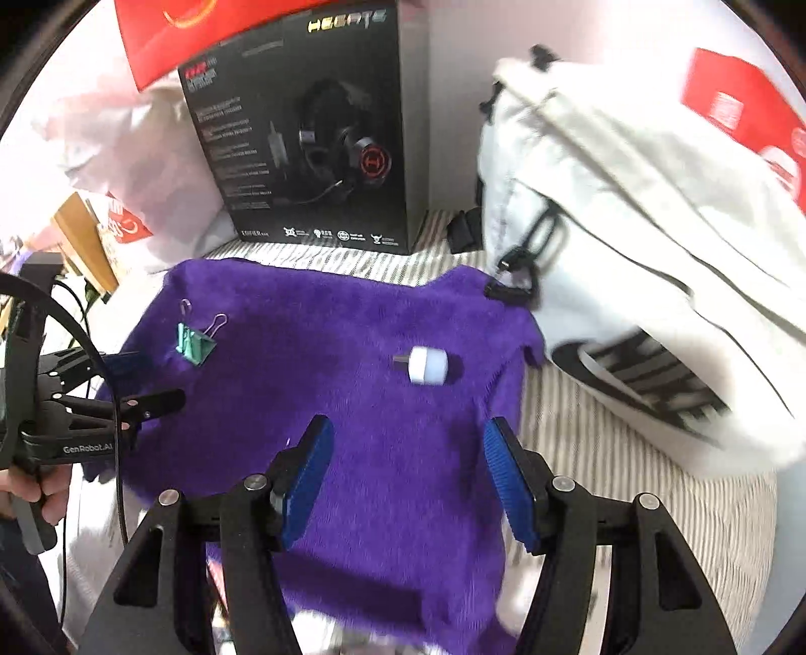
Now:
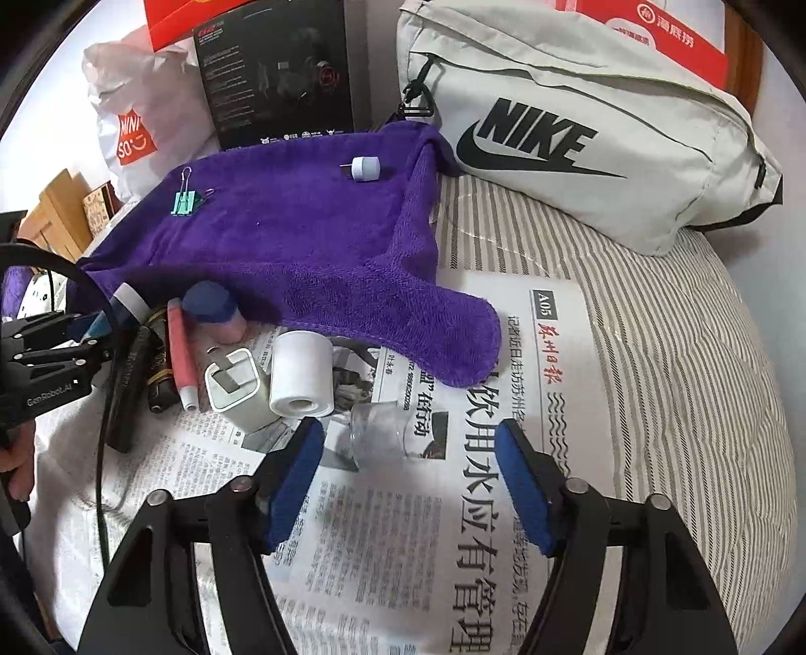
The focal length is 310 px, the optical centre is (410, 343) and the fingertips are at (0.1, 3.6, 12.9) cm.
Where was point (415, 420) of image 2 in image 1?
out of view
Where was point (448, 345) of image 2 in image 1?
out of view
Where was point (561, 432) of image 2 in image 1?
out of view
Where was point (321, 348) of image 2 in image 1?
out of view
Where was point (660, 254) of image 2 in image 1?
[714, 480]
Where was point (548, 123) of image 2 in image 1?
[679, 377]
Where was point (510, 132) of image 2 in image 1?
[629, 368]
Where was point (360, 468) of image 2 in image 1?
out of view
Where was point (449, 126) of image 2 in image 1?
[550, 321]
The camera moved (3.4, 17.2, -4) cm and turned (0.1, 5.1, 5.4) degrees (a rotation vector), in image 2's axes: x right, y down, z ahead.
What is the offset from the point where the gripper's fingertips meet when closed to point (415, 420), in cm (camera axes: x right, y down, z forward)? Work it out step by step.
In image 1: out of view, so can't triangulate
Estimated depth ~ 13.5 cm
Right of the camera = (x - centre x) * depth / focal length = (415 - 410) * 13.5 / 310 = 0.2 cm
Down from the camera = (y - centre y) * depth / focal length = (420 - 343) * 13.5 / 310 = 3.4 cm
Offset = (right, down, depth) - fingertips = (0.2, 3.4, 13.5) - (0.1, 3.6, 12.9) = (0.1, -0.2, 0.6) cm
Between the fingers? maybe
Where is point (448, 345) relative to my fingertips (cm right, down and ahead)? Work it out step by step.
In image 1: out of view, so can't triangulate
Estimated depth ~ 13.3 cm
Right of the camera = (x - centre x) * depth / focal length = (448 - 410) * 13.3 / 310 = 1.6 cm
Down from the camera = (y - centre y) * depth / focal length = (345 - 343) * 13.3 / 310 = 0.1 cm
Offset = (right, down, depth) - fingertips = (1.6, 0.1, 13.3) - (0.1, 3.6, 12.9) = (1.5, -3.5, 0.4) cm
Between the fingers? no
